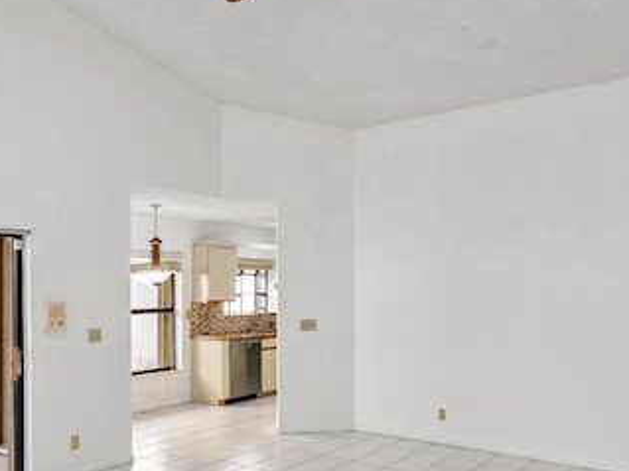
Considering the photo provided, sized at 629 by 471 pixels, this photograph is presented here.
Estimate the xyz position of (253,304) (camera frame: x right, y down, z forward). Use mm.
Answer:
(-923, 1083, 9242)

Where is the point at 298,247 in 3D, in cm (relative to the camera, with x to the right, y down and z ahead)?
(-15, 14, 623)

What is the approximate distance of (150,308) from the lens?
7.76m

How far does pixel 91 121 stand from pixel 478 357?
3876 mm

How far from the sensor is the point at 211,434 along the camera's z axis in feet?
20.1

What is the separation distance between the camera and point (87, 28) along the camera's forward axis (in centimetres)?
495

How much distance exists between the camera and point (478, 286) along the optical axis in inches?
218

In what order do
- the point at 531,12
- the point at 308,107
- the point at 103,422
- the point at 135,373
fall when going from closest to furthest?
the point at 531,12 < the point at 103,422 < the point at 308,107 < the point at 135,373

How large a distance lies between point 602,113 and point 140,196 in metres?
4.05

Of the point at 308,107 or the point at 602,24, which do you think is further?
the point at 308,107

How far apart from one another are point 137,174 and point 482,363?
3.48m

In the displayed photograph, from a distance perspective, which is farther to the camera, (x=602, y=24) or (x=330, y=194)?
(x=330, y=194)

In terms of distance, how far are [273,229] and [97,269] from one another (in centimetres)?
436

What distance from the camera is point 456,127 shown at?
584 centimetres

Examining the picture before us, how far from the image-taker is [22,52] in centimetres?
453

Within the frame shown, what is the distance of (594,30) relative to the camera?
13.8 feet

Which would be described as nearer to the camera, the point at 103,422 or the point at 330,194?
the point at 103,422

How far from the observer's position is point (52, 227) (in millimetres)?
4656

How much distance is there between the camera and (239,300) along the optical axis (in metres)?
9.00

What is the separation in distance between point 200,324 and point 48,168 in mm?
3846

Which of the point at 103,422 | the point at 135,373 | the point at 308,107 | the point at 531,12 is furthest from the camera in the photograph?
the point at 135,373

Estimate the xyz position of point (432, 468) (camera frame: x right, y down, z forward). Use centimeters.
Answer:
(100, 196, 488)

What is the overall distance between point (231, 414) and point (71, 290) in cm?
303
